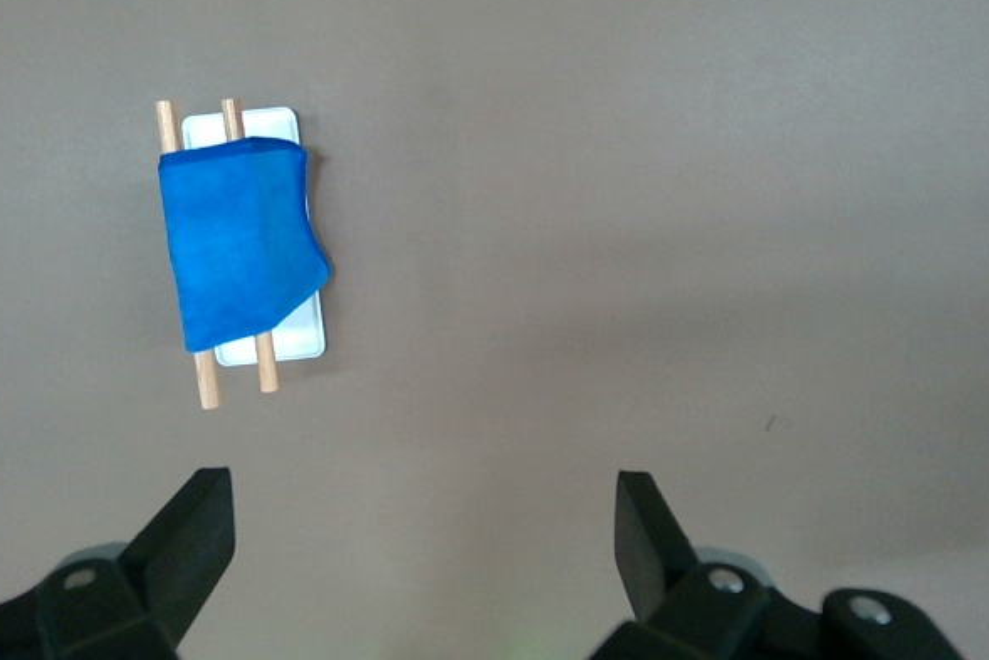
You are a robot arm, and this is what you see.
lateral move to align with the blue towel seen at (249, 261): 0.16 meters left
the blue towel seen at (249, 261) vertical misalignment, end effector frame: 0.03 meters up
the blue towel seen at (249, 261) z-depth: 0.52 meters
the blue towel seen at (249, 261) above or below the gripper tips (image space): above
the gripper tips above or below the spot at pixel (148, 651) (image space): above
